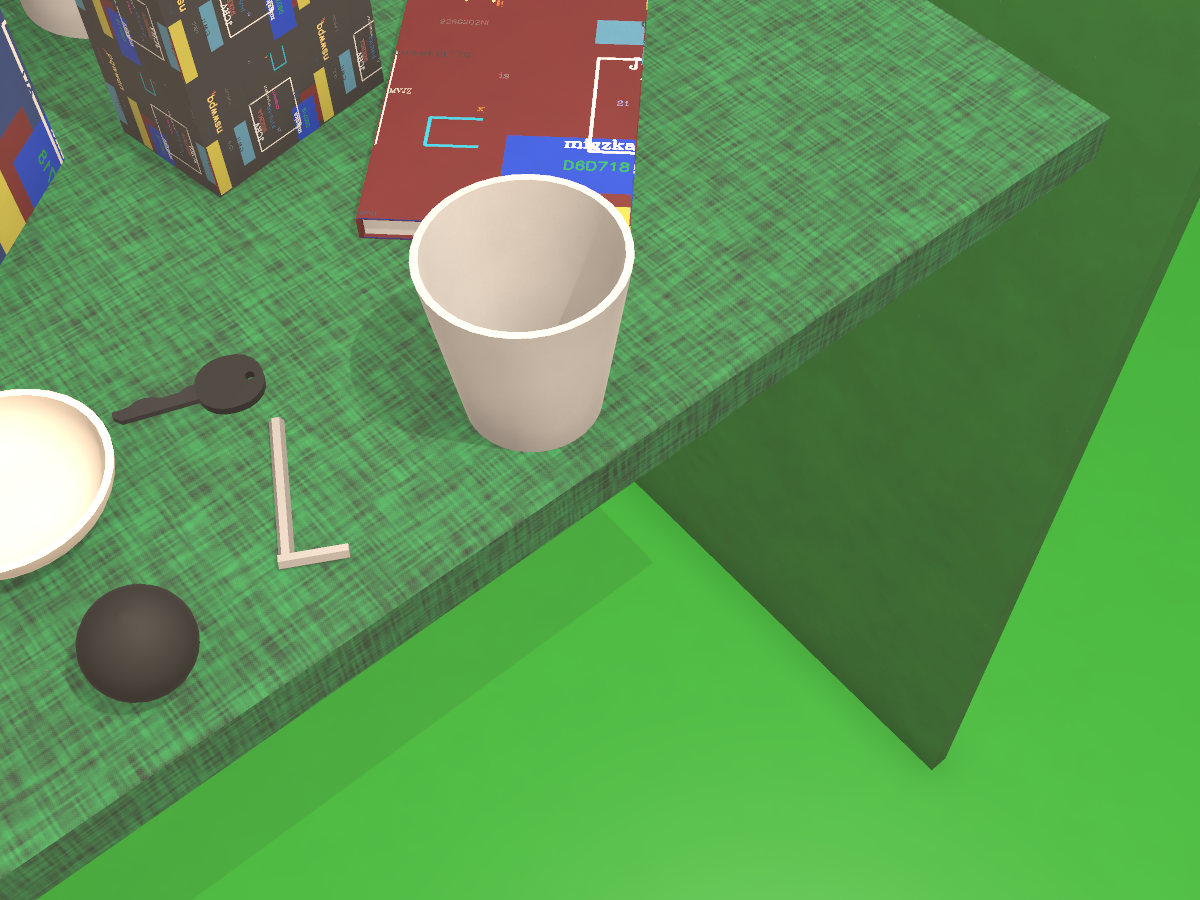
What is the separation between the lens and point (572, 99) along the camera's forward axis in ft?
2.117

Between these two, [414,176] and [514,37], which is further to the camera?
[514,37]

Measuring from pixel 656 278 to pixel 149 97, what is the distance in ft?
0.762

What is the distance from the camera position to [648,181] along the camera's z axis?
0.631 meters

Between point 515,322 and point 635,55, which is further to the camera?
point 635,55

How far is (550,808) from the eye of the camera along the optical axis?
138.5 cm

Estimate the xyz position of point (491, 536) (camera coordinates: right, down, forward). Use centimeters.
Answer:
(-4.0, 3.2, 52.3)

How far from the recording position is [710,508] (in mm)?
1484

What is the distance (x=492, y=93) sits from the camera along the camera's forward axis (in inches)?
25.52

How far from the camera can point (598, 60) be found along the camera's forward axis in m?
0.661

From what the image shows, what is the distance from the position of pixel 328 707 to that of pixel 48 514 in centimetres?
95.9

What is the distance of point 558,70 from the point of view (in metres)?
0.657

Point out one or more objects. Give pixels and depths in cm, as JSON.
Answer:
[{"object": "hex key", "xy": [285, 511], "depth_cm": 52.4}]

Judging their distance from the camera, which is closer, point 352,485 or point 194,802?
point 352,485

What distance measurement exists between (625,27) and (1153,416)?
1.179 metres

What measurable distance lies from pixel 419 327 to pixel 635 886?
2.932 ft

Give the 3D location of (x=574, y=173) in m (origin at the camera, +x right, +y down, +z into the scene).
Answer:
(-0.011, -0.121, 0.617)

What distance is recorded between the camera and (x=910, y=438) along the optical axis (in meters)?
1.111
